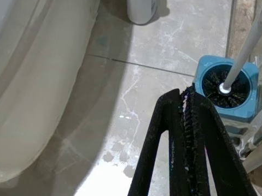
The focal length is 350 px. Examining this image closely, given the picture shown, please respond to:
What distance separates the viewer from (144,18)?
0.795m

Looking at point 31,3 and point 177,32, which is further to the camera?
point 177,32

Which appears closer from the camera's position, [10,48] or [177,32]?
[10,48]

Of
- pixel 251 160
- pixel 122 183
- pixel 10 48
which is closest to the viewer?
pixel 10 48

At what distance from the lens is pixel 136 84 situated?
758mm

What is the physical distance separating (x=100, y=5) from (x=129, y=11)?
87mm

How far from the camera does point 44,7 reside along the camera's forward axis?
0.431m

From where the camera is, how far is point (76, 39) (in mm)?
717

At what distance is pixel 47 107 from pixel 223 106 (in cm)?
31.4

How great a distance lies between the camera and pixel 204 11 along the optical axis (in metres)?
0.829

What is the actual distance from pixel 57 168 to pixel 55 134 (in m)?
0.069

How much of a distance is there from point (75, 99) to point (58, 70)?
9.7 cm

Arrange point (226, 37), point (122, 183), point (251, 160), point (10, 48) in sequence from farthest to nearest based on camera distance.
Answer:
point (226, 37) > point (122, 183) > point (251, 160) > point (10, 48)

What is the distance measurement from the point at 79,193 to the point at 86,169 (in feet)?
0.159

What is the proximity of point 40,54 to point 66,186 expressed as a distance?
0.848 feet

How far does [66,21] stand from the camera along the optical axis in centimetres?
64.7

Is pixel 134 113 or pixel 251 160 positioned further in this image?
pixel 134 113

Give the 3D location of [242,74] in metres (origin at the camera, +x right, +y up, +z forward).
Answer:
(0.180, 0.039, 0.574)

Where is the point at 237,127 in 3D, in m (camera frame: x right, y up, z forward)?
(0.174, -0.049, 0.573)

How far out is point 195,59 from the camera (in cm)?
78.0

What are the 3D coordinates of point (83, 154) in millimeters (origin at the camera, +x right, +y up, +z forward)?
(-94, -113, 701)

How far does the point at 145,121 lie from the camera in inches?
28.35

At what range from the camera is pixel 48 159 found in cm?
69.9
